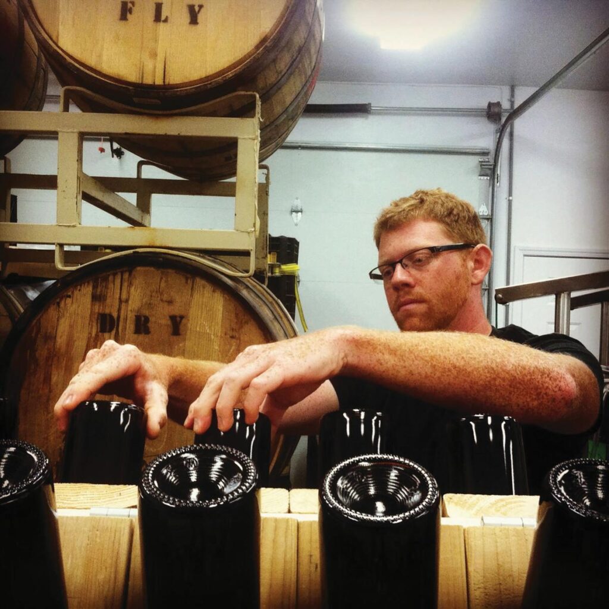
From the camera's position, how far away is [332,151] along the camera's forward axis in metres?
4.89

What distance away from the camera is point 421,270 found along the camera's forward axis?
5.73 feet

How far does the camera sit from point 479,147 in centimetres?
486

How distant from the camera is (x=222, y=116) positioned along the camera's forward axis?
1.56 m

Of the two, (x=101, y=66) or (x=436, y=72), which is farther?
(x=436, y=72)

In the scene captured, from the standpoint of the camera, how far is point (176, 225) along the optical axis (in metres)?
4.73

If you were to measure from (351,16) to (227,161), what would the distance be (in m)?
2.72

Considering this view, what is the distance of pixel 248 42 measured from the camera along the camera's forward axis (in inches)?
54.6

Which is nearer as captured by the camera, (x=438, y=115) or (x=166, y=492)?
(x=166, y=492)

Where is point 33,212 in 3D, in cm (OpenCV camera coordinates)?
(-301, -102, 473)

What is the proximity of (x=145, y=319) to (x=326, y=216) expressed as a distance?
3.59 meters

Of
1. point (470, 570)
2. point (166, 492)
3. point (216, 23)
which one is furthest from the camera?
point (216, 23)

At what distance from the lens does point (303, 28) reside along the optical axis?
1.47m

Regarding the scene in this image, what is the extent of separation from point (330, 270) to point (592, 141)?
3.33m

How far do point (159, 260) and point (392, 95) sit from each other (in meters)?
4.37

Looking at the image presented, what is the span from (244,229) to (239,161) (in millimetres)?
251

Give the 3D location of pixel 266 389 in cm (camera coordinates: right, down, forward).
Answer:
(-6, 13, 65)

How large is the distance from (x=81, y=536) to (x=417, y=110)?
5.30 m

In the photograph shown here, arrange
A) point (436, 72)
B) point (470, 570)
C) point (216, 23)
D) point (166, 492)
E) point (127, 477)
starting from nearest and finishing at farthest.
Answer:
1. point (166, 492)
2. point (470, 570)
3. point (127, 477)
4. point (216, 23)
5. point (436, 72)

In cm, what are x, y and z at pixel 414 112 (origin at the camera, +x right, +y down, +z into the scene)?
(126, -221, 490)

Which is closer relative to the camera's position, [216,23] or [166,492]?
[166,492]

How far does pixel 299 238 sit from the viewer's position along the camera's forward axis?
16.0ft

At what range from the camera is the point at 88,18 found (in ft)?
4.56
